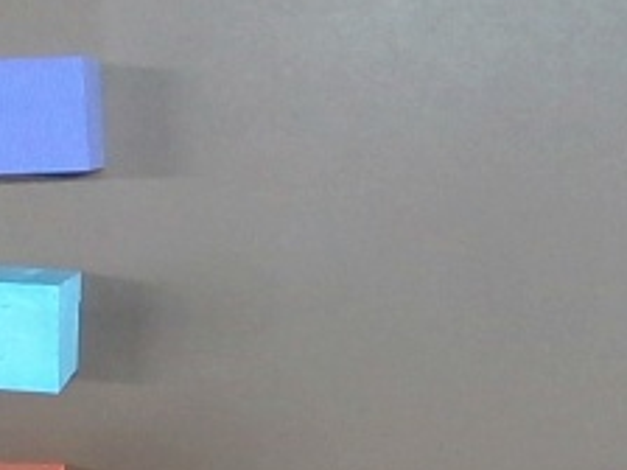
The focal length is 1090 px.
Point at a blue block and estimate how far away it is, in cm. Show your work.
Position in the image: (37, 107)
Opposite edges: (34, 60), (39, 175)
Size in the image = √((39 - 34)² + (175 - 60)²) = 115 px
Physical size ≈ 6.0 cm
Distance from the camera = focal length × physical size / size in the image = 1090 × 6.0 / 115 = 56.9 cm
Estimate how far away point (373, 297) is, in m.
0.651
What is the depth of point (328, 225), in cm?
64.2
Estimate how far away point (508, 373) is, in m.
0.660
